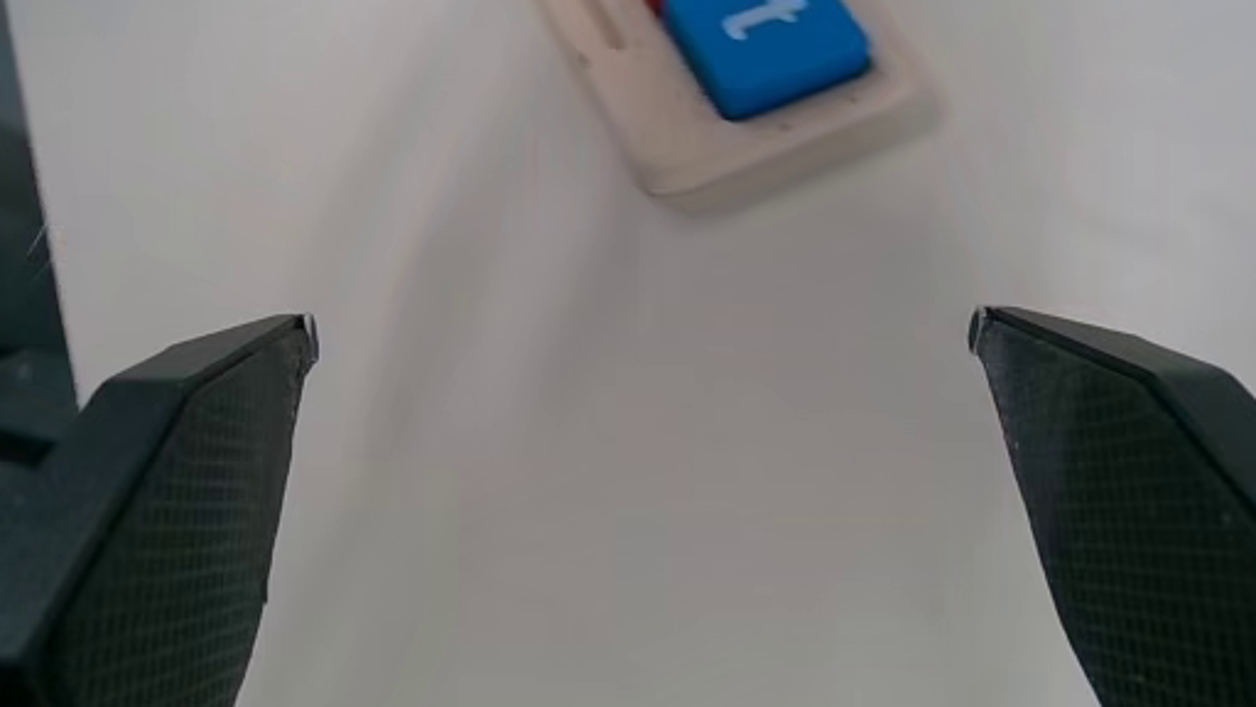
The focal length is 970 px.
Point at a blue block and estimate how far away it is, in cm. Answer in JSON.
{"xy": [766, 38], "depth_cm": 19.1}
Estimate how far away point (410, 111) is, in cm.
21.2
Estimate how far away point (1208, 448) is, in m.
0.07
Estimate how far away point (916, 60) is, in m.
0.20
